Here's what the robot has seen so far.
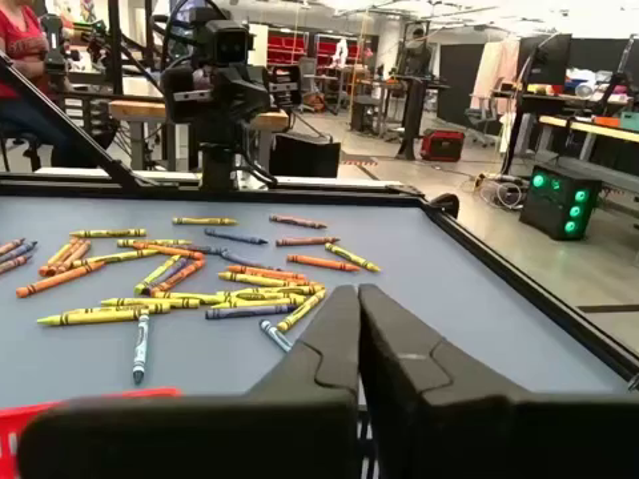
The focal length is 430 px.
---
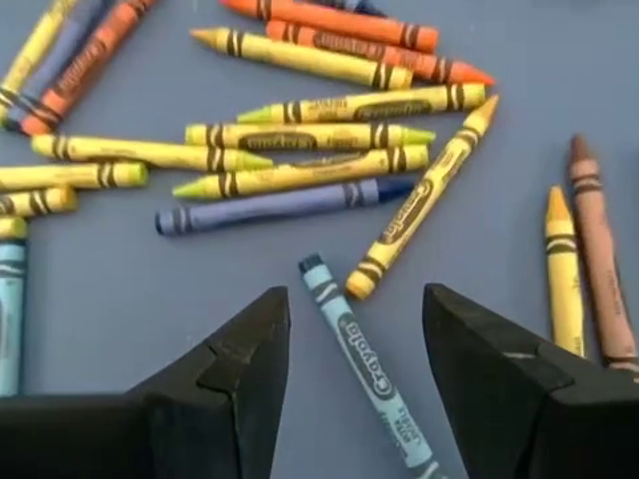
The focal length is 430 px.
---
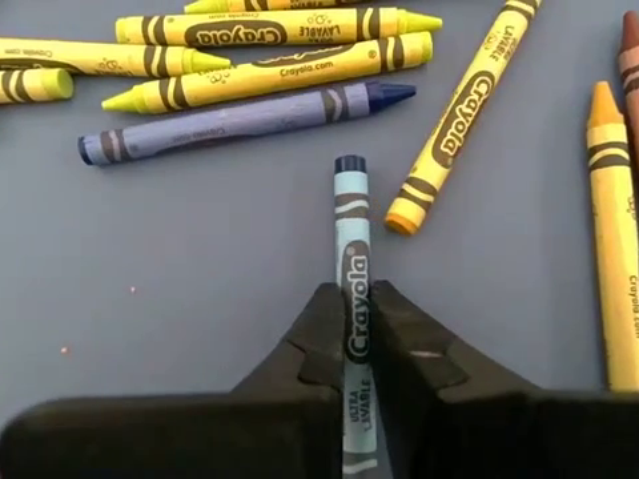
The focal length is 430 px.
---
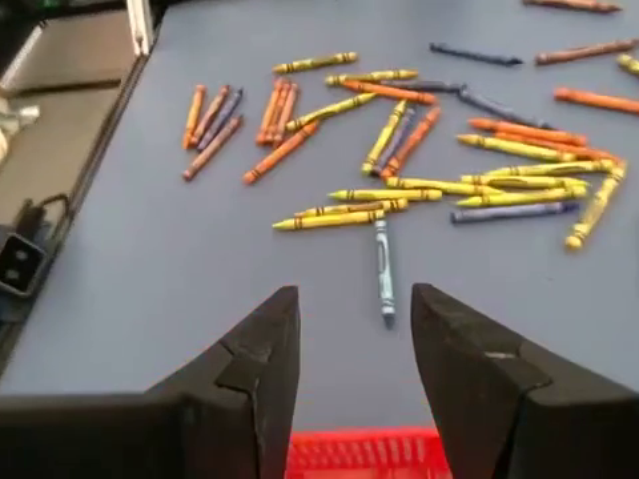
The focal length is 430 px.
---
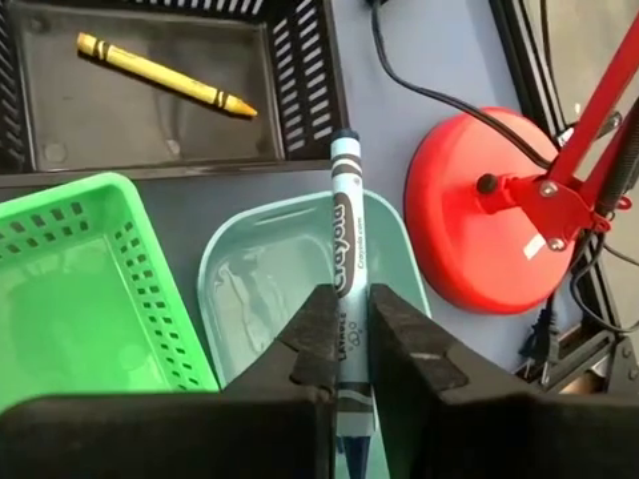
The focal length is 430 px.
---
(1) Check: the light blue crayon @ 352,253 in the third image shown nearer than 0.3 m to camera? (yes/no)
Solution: yes
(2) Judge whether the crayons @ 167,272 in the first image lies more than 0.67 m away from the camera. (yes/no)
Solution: no
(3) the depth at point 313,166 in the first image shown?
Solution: Around 2.56 m.
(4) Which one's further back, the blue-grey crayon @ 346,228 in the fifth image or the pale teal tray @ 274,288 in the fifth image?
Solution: That's the pale teal tray.
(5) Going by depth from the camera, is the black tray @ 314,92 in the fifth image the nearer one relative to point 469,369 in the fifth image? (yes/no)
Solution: no
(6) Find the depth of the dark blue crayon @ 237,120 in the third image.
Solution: It's roughly 0.11 m from the lens.
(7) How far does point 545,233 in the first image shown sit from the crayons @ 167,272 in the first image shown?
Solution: roughly 3.35 m
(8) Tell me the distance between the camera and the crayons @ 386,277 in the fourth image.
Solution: I'd estimate 0.32 m.
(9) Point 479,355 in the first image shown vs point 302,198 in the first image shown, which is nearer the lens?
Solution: point 479,355 in the first image shown
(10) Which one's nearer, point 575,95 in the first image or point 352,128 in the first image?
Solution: point 575,95 in the first image
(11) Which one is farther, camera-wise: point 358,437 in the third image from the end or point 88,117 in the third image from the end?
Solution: Point 88,117 in the third image from the end, I'd say.
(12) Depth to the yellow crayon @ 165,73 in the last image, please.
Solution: Roughly 0.22 m.
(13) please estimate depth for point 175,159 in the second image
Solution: 0.16 m, roughly.
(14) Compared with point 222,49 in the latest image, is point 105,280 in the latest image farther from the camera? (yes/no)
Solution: no
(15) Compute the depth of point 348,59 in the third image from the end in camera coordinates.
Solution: It's 0.11 m away.
